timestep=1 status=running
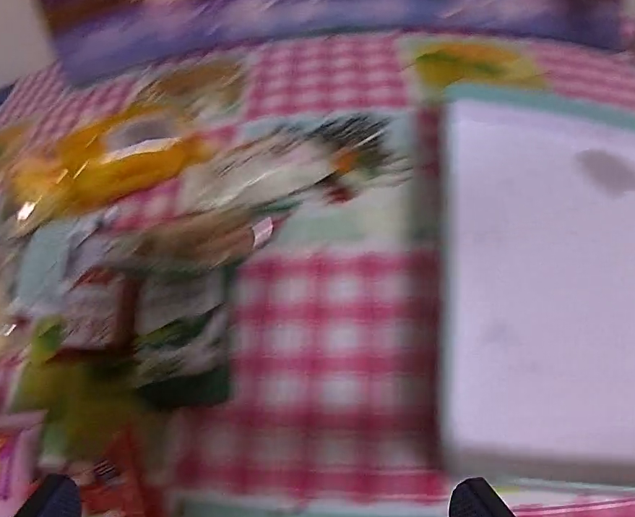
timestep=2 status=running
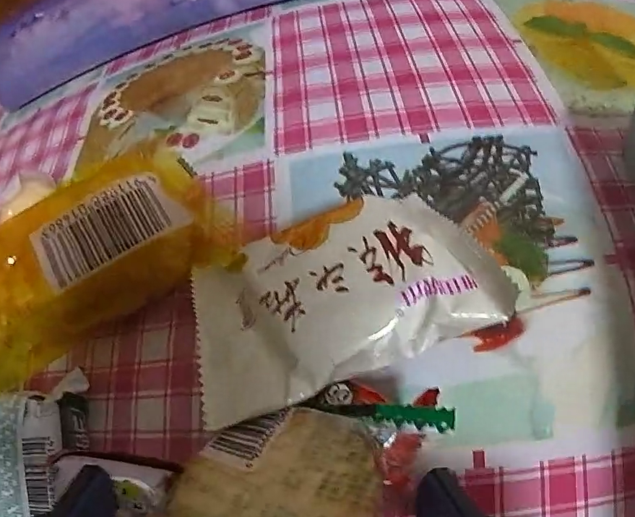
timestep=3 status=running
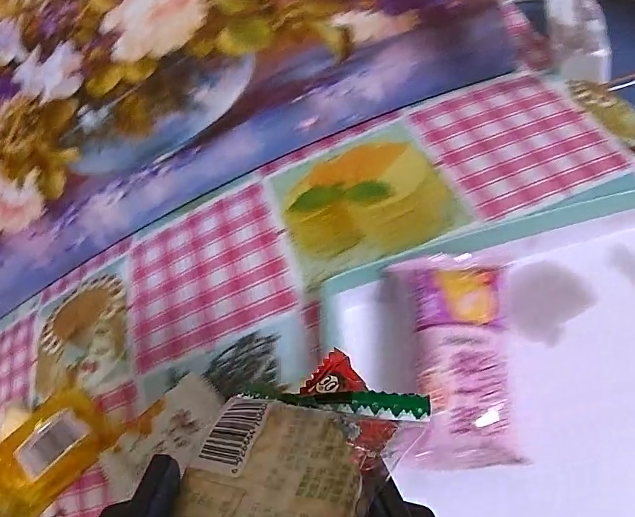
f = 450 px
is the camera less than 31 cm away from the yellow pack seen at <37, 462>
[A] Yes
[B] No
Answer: A
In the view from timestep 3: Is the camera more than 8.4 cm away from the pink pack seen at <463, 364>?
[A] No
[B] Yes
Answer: B
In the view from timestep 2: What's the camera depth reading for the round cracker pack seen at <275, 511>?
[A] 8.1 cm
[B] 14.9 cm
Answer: A
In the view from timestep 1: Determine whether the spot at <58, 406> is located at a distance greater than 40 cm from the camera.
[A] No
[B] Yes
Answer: A
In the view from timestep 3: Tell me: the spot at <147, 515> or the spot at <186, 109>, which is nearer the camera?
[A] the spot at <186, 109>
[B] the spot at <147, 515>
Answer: B
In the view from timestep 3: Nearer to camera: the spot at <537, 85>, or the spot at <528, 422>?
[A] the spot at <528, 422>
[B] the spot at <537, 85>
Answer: A
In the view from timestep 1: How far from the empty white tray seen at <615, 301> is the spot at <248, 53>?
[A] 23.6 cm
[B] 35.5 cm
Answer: B
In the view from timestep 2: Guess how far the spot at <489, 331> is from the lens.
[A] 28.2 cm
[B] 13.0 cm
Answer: B
